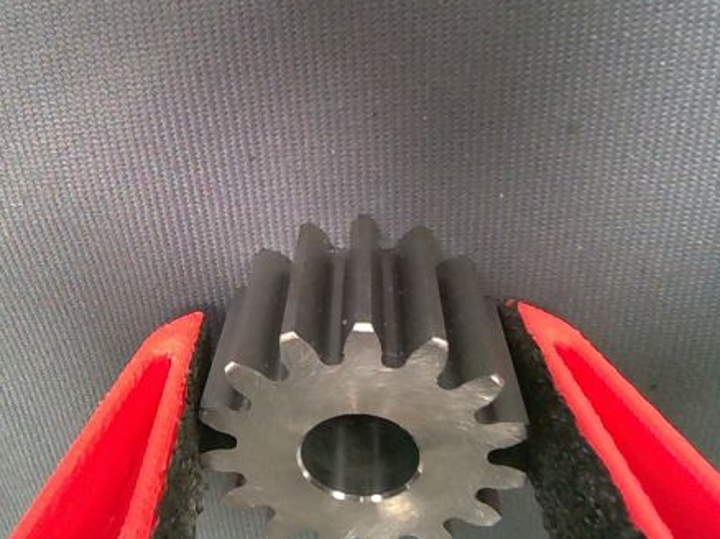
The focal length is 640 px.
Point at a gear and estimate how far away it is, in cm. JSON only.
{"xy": [365, 431], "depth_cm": 8.6}
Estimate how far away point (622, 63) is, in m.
0.075
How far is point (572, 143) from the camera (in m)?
0.081
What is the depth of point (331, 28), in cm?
7.8
